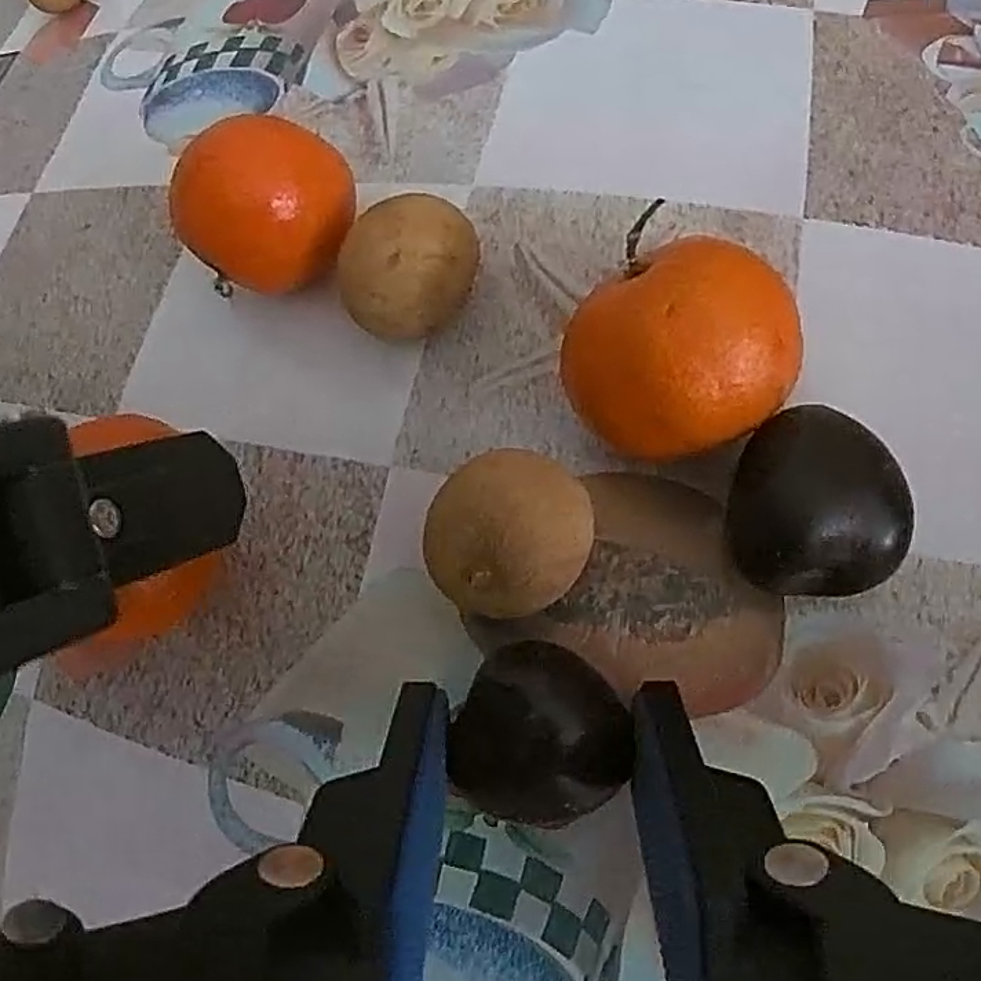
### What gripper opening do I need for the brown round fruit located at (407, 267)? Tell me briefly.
Somewhere near 0.9 in.

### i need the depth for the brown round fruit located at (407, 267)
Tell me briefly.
Its depth is about 5.3 in.

